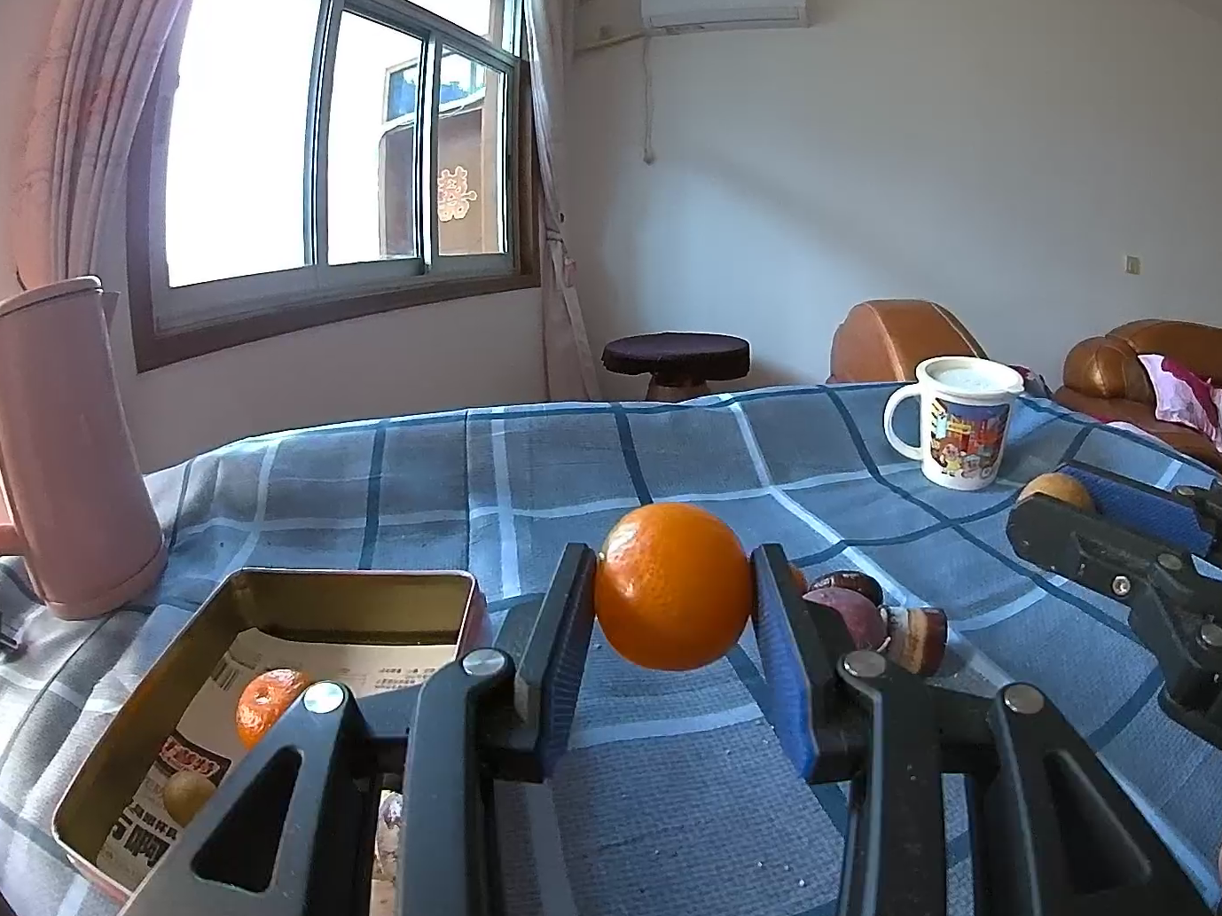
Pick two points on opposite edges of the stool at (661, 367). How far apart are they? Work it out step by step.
Real size ≈ 59.5 cm
Edges: (604, 367), (750, 367)
Apparent size = 750 - 604 = 146 px
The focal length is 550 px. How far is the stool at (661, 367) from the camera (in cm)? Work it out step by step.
Depth = focal length × real size / apparent size = 550 × 59.5 / 146 = 224.1 cm
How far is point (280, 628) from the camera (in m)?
0.231
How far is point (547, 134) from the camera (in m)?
2.160
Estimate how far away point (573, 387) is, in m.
2.583
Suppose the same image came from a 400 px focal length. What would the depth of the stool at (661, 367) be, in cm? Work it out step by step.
Depth = focal length × real size / apparent size = 400 × 59.5 / 146 = 163.0 cm
